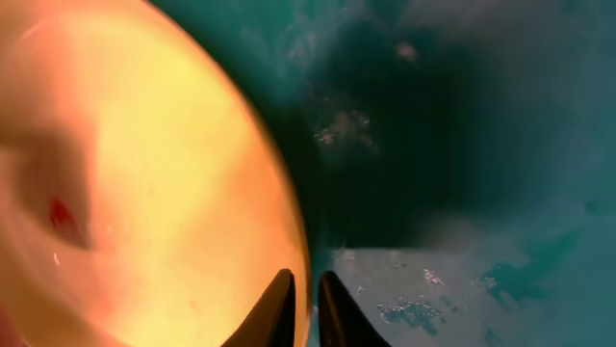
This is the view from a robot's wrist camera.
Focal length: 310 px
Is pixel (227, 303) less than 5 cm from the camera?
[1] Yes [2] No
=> [2]
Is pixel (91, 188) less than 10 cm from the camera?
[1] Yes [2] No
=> [2]
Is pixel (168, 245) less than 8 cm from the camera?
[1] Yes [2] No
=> [2]
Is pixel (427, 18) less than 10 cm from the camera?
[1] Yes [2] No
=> [1]
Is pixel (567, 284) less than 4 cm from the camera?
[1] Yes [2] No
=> [2]
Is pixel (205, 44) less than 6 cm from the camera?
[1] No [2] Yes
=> [1]
